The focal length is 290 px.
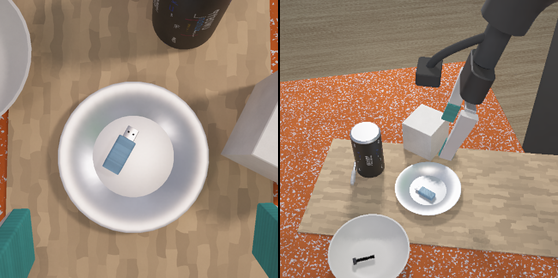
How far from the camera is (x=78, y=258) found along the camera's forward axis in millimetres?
292

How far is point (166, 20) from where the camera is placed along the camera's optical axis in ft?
0.81

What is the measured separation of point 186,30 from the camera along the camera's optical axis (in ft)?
0.82

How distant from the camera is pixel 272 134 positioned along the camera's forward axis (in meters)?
0.21

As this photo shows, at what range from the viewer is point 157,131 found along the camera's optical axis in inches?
11.53

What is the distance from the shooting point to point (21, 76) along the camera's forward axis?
28.2 centimetres

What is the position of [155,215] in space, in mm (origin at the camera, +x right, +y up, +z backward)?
(16, -73, -280)

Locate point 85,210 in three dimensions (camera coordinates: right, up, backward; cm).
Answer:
(-5.1, -6.9, -27.9)

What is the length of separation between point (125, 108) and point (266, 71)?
147 mm

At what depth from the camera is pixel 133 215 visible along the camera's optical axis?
0.924 feet

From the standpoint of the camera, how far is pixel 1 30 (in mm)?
298

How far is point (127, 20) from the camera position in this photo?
303mm

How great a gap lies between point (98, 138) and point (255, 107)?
0.491 ft

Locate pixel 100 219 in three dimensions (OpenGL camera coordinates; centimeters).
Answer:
(-3.7, -7.7, -27.9)

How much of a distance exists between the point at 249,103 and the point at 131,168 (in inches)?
5.11

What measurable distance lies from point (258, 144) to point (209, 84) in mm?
108
